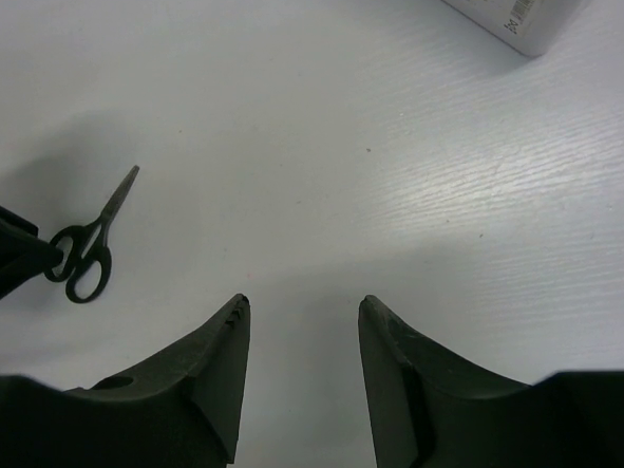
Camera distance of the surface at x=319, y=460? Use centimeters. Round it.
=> 27 cm
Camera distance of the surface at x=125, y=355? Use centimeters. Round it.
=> 31 cm
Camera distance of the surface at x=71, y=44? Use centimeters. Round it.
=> 32 cm
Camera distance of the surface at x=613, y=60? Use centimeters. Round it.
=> 23 cm
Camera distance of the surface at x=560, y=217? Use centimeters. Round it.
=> 23 cm
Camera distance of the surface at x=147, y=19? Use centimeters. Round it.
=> 30 cm
